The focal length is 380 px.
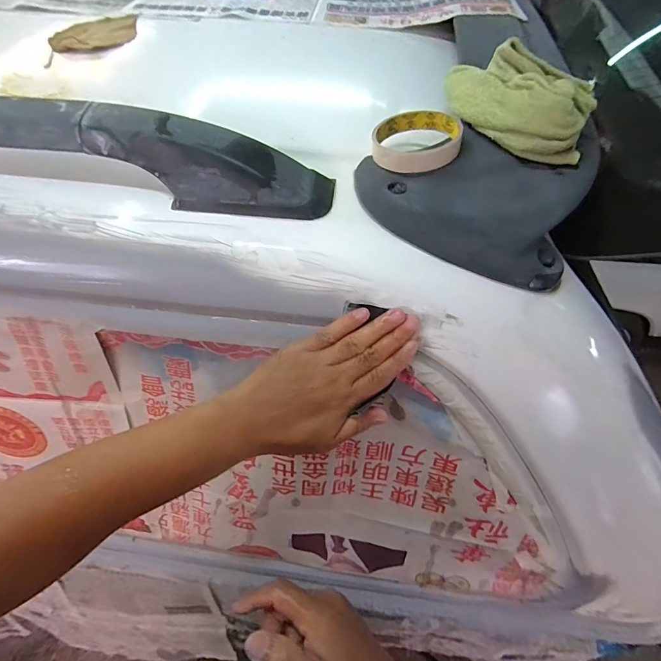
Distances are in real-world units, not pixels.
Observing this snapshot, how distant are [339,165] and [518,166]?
173mm

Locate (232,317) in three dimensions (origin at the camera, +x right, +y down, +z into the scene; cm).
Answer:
(-9.6, -1.2, 37.6)

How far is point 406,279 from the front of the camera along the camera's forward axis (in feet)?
1.139

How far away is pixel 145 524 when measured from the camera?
586 mm

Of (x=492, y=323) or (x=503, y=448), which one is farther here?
(x=503, y=448)

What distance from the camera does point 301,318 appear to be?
0.367 metres

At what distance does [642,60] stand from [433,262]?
2307 mm

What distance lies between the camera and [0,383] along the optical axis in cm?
44.8

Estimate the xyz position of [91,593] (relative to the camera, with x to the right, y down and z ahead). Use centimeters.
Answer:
(-46.9, 51.6, 75.2)

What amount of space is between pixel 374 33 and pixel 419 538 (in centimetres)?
72.3

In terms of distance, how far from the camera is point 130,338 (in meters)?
0.406

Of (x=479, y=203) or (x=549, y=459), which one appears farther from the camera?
(x=549, y=459)

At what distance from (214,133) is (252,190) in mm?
66

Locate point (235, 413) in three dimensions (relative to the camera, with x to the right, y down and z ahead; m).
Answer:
(-0.079, 0.069, 0.316)

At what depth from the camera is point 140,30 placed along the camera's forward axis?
572mm

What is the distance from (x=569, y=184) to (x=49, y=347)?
1.794 ft

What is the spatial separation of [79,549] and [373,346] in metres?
0.272

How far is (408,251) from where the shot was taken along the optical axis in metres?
0.348

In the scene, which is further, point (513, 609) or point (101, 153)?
point (513, 609)

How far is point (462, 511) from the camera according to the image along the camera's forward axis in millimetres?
472

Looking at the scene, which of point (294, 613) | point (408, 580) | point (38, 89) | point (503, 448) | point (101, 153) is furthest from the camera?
point (408, 580)

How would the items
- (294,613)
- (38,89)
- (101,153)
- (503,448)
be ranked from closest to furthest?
(294,613), (101,153), (503,448), (38,89)

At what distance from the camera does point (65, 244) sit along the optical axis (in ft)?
1.210
